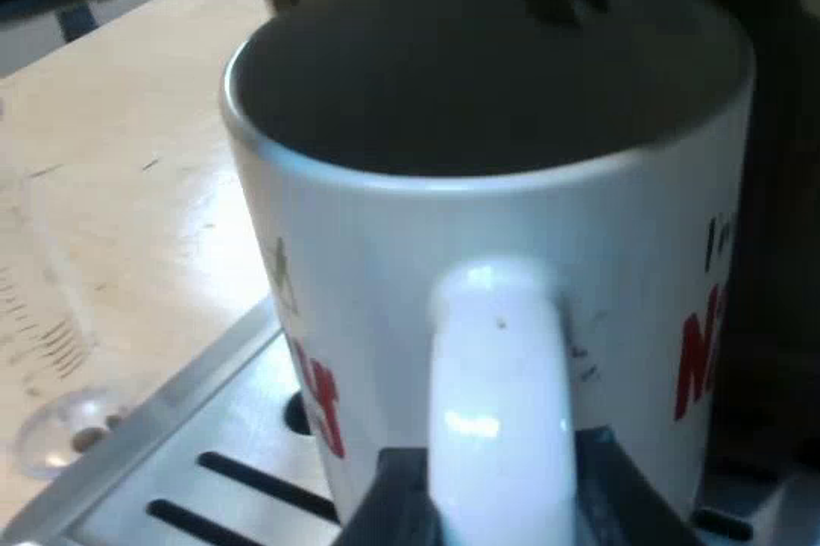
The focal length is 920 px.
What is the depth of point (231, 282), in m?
0.37
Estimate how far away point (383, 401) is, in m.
0.14
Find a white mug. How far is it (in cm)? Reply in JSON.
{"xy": [497, 278], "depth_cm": 12.2}
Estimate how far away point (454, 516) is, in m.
0.10
